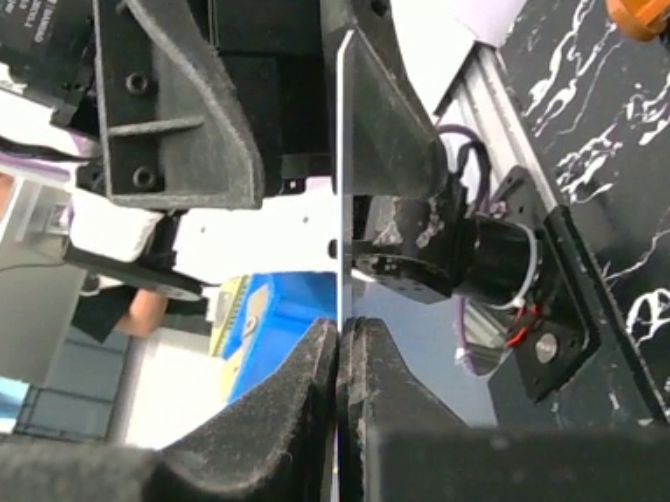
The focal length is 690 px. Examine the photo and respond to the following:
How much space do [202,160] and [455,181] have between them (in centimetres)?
28.8

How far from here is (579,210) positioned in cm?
46.8

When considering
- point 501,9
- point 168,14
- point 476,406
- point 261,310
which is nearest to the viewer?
point 168,14

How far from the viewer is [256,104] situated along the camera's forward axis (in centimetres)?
23.8

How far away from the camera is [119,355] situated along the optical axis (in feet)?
8.731

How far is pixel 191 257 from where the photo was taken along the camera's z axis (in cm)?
58.1

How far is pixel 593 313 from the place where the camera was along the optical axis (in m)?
0.424

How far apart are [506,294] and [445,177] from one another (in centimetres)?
30.8

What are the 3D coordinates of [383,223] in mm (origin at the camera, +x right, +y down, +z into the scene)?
(32, -18, 439)

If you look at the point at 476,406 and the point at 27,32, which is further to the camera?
the point at 476,406

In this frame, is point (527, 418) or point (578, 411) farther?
point (527, 418)

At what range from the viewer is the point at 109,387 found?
8.558 feet

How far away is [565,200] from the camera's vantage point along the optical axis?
19.23 inches

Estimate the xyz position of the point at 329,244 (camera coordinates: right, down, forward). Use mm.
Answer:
(-3, -5, 469)

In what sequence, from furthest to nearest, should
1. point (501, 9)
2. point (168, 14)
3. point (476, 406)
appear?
point (501, 9)
point (476, 406)
point (168, 14)

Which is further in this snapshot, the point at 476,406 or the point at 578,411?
the point at 476,406

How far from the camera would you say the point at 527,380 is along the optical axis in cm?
46.7

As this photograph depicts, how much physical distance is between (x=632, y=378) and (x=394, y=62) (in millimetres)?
262

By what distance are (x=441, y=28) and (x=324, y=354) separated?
2.067 ft

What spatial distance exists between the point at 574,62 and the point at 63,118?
1.257 ft

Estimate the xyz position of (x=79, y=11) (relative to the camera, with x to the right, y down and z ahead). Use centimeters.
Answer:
(-10.4, -9.8, 28.6)

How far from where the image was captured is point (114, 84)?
0.215m
